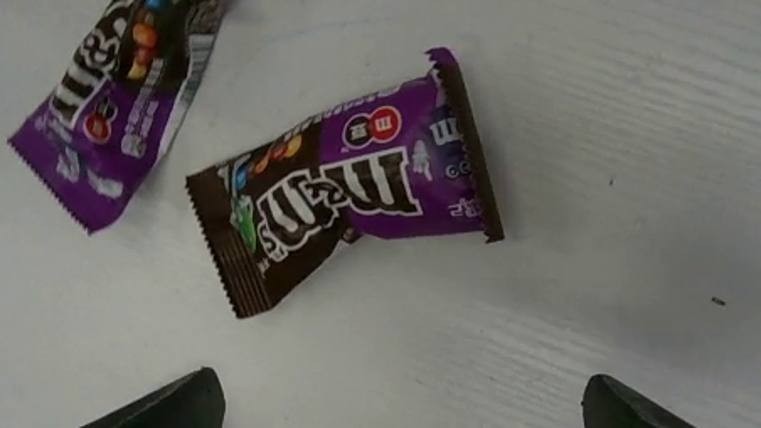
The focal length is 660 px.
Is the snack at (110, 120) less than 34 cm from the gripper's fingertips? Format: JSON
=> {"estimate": true}
